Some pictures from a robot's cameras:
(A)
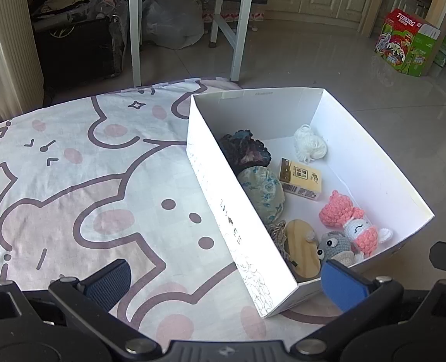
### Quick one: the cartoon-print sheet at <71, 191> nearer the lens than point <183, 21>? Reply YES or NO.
YES

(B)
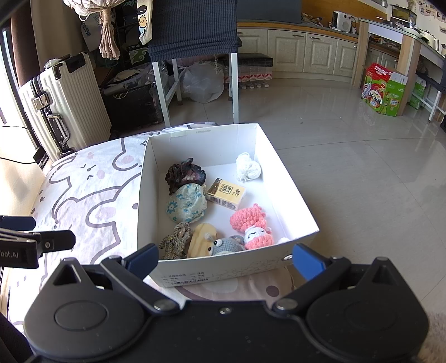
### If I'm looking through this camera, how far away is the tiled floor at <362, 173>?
74.1 cm

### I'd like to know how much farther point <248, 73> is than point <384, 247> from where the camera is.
73.8 cm

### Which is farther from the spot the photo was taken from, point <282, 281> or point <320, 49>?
Point <320, 49>

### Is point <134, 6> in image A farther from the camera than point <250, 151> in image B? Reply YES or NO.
YES

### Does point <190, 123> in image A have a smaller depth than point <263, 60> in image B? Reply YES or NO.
YES

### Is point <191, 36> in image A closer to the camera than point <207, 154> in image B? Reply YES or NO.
NO

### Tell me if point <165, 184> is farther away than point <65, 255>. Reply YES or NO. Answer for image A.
YES

